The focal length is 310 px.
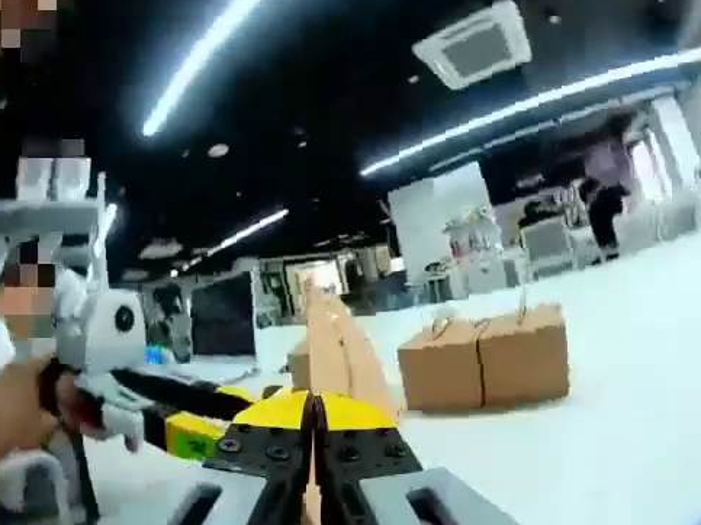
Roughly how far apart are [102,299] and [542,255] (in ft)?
9.082

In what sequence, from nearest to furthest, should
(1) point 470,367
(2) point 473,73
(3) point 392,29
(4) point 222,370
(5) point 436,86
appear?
(1) point 470,367, (4) point 222,370, (3) point 392,29, (2) point 473,73, (5) point 436,86

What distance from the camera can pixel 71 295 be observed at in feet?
0.533

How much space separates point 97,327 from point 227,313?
2.151 feet

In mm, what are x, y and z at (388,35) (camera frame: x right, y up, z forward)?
(366, 1811, 1952)

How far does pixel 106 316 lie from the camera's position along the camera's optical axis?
176 millimetres

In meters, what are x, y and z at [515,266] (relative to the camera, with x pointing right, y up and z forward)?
(1.961, -0.059, 3.234)

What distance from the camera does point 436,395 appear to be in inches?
12.69

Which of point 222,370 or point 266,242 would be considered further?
point 266,242

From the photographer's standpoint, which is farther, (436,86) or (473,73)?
(436,86)

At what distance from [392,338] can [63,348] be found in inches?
28.61

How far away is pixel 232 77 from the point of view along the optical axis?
6.893ft

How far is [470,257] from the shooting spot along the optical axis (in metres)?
3.780

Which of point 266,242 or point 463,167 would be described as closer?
point 463,167

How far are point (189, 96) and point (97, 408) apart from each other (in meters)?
2.834

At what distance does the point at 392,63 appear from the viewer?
7.526 ft

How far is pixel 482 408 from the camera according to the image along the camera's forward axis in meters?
0.290

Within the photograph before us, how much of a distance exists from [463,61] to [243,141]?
247.1cm

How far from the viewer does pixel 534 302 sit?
2.239ft

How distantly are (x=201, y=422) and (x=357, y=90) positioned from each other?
3.076 meters

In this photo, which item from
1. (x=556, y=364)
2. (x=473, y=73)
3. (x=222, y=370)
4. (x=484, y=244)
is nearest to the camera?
(x=556, y=364)

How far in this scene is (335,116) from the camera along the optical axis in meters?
3.044

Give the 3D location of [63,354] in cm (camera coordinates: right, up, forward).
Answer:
(-21.9, -7.7, 15.0)
